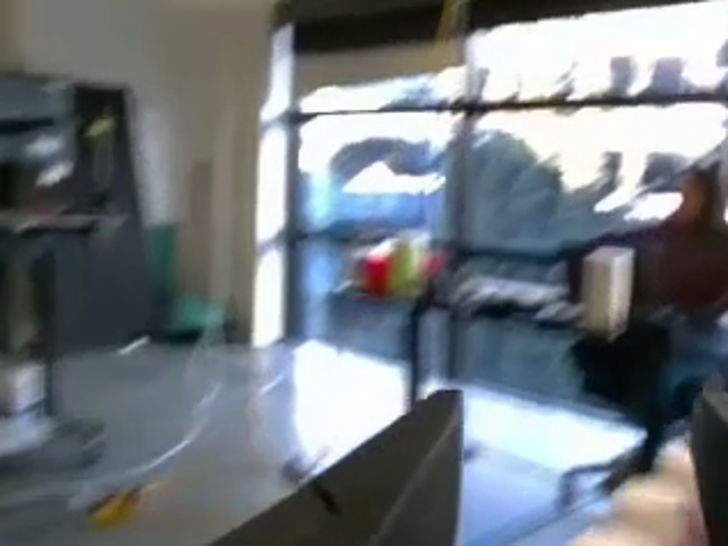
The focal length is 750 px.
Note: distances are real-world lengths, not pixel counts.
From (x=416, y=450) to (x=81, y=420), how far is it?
12.285ft

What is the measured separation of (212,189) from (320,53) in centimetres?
109.6

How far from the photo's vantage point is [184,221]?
4872 millimetres

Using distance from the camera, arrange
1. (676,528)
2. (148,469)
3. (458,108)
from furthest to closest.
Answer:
1. (458,108)
2. (148,469)
3. (676,528)

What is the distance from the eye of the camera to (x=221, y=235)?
4.967 metres

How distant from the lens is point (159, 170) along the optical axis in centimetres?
472.5

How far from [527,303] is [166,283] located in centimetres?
317.5

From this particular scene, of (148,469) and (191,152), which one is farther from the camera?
(191,152)

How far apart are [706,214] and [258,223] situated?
10.153 ft

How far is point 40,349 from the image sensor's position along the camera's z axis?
126.22 inches

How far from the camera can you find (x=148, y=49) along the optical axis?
4541 millimetres

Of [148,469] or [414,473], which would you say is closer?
[414,473]

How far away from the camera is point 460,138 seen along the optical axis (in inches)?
166.79

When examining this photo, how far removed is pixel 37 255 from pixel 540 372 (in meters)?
2.333

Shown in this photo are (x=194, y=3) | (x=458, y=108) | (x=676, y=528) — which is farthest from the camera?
(x=194, y=3)

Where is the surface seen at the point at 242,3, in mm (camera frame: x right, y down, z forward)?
(-717, -1654, 4820)

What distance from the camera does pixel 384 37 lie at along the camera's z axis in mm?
4568

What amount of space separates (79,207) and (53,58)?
158.2cm

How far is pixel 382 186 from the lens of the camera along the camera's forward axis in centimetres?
462.0

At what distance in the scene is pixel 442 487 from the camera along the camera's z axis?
86 mm

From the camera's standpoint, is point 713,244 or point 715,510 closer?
point 715,510

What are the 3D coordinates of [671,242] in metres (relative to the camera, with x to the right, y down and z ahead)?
(1.116, -0.115, 2.561)

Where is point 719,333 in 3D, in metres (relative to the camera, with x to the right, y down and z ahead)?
(1.066, 0.182, 2.080)
